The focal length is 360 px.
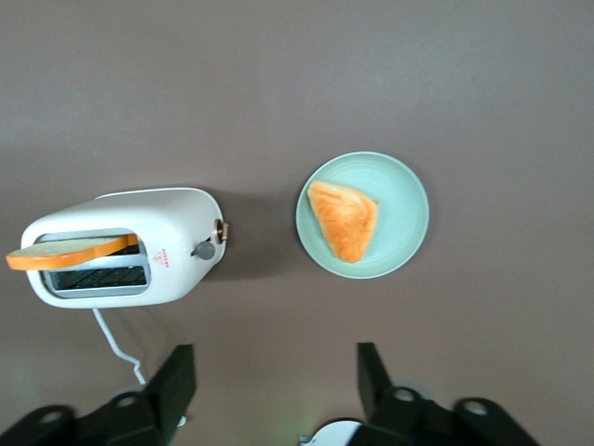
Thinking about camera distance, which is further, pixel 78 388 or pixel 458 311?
pixel 78 388

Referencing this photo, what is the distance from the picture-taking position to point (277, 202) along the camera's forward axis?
571mm

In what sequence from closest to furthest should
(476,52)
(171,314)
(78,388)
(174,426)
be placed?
1. (174,426)
2. (476,52)
3. (171,314)
4. (78,388)

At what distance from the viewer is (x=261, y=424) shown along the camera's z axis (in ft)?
2.224

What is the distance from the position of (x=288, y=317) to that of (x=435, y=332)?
253 mm

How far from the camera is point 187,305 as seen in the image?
629 mm

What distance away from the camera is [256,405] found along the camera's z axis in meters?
0.669

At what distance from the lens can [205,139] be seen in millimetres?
556

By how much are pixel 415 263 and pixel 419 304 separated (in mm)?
74

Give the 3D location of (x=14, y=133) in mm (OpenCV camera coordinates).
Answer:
(-466, -147, 576)

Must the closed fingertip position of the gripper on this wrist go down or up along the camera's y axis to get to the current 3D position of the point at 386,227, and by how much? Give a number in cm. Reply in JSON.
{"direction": "up", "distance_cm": 4.8}

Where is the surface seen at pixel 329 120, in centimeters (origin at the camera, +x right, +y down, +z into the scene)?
(4.3, -15.5, 53.5)

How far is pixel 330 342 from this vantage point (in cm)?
62.6

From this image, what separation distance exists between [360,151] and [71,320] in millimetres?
597

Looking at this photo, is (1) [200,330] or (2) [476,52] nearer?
(2) [476,52]

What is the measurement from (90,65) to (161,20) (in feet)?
0.430

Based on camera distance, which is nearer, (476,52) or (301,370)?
(476,52)

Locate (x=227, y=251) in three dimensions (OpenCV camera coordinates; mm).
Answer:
(-122, 46, 598)

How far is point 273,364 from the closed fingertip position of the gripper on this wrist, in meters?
0.531

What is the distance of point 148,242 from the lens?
1.418ft

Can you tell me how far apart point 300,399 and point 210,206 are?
0.393 m

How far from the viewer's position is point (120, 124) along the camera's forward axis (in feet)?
1.837

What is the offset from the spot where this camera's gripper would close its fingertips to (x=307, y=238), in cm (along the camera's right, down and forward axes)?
(2.0, -3.1, 41.2)

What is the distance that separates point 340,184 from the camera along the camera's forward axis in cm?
54.7

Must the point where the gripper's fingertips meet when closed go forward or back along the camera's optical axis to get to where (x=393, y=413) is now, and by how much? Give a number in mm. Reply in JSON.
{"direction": "back", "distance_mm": 63}

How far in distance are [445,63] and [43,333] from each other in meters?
0.829

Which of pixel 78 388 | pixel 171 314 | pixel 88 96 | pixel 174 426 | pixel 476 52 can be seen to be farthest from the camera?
pixel 78 388
